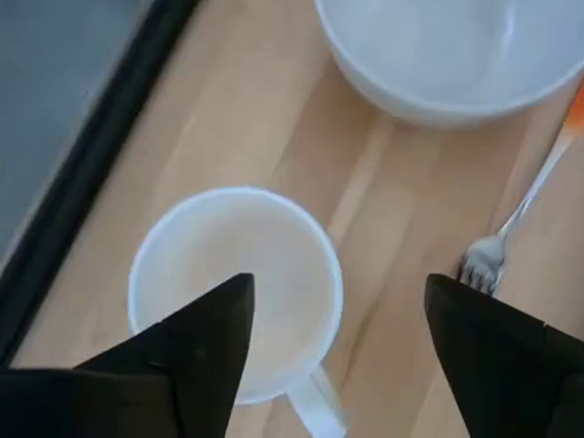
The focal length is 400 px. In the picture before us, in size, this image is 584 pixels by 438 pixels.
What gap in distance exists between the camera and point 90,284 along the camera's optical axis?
24.1 cm

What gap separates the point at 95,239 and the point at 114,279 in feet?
0.092

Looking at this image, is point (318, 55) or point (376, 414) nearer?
point (376, 414)

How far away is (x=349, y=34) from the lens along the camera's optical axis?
0.252m

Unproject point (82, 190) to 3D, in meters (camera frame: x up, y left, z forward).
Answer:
(0.018, 0.129, 0.247)

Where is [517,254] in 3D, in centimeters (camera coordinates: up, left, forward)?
(-2.2, -13.9, 23.5)

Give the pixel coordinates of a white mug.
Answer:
(288, 278)

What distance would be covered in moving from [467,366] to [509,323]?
17mm

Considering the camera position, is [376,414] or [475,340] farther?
[376,414]

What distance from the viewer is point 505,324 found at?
0.071 meters

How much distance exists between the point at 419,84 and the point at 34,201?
250 mm

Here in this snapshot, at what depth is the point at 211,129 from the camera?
25.6 cm

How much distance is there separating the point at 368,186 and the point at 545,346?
188 mm

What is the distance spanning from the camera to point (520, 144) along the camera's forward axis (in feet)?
0.805

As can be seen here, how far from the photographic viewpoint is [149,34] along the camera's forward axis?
0.853 ft

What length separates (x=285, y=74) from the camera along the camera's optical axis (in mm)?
260

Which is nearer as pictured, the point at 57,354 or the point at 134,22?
the point at 57,354

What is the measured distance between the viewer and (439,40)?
0.258 meters
